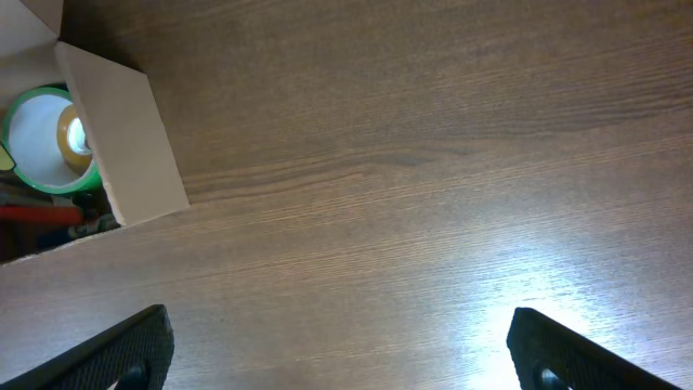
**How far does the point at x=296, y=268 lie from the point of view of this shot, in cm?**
35.3 cm

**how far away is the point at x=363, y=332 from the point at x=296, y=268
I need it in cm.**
9.4 cm

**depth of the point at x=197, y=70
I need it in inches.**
13.3 in

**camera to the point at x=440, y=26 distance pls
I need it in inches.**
12.7 in

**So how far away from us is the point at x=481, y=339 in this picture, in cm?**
35.0 cm

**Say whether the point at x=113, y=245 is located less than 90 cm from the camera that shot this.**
yes

